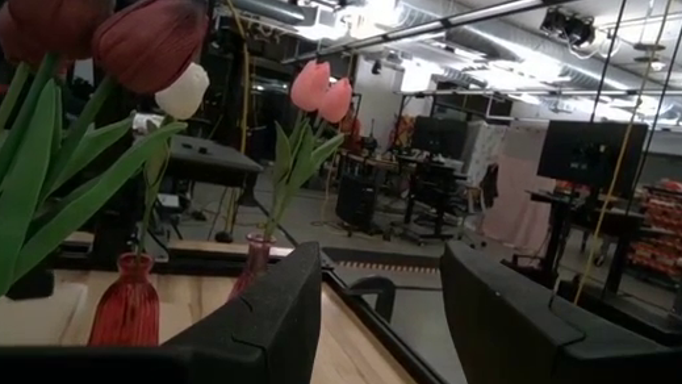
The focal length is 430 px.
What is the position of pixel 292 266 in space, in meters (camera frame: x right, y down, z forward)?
(-0.010, 0.015, 0.089)

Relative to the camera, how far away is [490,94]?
16.641ft

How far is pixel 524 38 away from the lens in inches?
187.85

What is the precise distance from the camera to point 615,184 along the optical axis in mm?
2224

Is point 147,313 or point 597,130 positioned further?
point 597,130

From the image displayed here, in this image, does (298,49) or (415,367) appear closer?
(415,367)

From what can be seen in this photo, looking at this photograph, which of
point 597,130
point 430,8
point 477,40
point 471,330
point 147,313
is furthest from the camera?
point 477,40

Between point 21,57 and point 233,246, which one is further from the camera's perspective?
point 233,246

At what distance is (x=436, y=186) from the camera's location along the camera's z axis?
4850mm

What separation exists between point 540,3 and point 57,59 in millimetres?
3317

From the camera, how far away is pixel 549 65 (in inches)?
192.65

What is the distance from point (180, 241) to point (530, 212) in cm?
445.7

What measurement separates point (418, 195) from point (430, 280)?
1.542 meters

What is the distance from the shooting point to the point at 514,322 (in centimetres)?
6.9

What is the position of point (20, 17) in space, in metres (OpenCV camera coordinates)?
(-0.122, -0.066, 0.160)

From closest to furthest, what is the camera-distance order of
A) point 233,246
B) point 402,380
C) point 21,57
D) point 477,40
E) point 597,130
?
point 21,57
point 402,380
point 233,246
point 597,130
point 477,40

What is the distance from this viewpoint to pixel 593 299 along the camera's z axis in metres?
2.022

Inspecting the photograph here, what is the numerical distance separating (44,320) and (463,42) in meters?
5.054

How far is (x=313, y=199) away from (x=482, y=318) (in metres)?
5.393

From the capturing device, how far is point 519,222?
15.367 feet

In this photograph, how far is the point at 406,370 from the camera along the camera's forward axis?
535 millimetres

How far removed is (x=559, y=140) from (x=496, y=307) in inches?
122.48

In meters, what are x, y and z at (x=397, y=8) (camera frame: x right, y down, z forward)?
(0.573, -1.861, 4.286)
